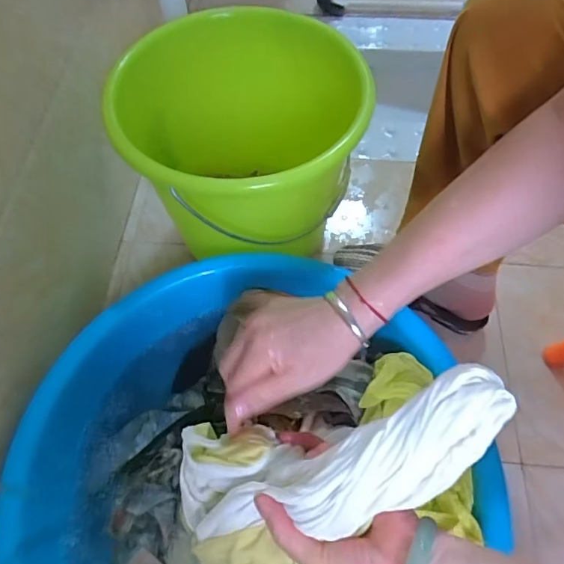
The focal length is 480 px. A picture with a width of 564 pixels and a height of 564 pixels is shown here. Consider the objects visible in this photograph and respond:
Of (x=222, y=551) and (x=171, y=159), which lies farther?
(x=171, y=159)

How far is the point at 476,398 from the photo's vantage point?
1.060 feet

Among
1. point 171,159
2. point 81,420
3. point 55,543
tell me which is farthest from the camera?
point 171,159

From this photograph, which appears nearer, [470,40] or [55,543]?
[470,40]

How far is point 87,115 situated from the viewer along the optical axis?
0.658 m

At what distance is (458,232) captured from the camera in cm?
35.3

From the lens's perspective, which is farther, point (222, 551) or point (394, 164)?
point (394, 164)

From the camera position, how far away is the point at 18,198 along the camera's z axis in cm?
53.0

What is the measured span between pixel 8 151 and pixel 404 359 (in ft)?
1.596

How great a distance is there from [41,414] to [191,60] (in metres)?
0.461

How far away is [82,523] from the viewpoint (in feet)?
1.831

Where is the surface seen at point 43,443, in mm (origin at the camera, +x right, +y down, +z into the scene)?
(-266, 178, 556)

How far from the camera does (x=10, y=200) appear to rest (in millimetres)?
516

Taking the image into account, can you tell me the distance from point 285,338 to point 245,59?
40.4 cm

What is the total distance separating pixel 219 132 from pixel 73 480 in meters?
0.491

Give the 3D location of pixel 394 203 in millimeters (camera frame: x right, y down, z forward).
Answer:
(199, -140, 843)

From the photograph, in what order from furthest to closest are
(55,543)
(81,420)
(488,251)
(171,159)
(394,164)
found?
(394,164) → (171,159) → (81,420) → (55,543) → (488,251)

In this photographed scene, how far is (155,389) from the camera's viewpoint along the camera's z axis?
64.5cm

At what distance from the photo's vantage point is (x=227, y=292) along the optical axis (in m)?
0.626

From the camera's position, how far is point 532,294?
0.767 metres

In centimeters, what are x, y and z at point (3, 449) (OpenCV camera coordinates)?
(-29.9, 17.7, 53.4)

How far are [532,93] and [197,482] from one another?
413mm

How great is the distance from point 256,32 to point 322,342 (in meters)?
0.424
